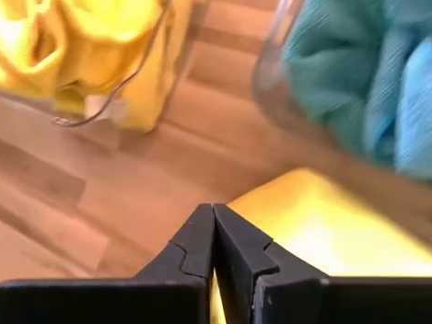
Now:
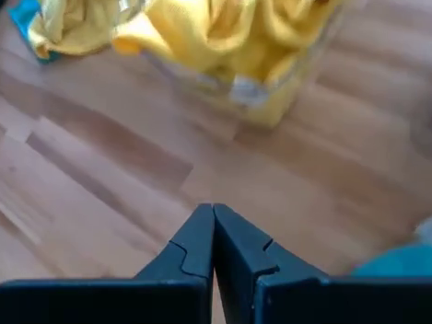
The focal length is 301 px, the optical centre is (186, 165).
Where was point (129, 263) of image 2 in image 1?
hidden
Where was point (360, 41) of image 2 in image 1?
[226, 26]
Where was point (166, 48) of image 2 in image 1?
[3, 80]
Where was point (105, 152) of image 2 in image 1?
[4, 176]
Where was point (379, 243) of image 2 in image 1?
hidden
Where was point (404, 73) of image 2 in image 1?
[268, 56]
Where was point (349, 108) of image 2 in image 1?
[220, 100]
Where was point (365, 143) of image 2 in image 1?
[236, 135]
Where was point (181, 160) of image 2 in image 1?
[74, 175]
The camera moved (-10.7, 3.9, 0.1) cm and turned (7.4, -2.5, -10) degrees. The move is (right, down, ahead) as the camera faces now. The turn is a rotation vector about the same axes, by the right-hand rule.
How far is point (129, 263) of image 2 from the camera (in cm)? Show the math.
Match in image 1: hidden, so can't triangulate
Depth by eye ~ 31.4 cm
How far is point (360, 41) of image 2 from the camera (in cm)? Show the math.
Match in image 1: (226, 26)
Lens distortion: small
Corrected for the turn = (226, 26) rotated by (-7.4, 2.5, 10) degrees = (257, 79)
Parallax in x = 257 - 360 = -103 px
Pixels from centre = 257 - 186 = 71 px
Depth = (focal length * move right - pixels from centre * move ahead) / parallax = (301 * (-10.7) - 71 * 0.1) / (-103) = (-3220.7 - 7.1) / (-103) = -3227.8 / (-103) = 31.3 cm
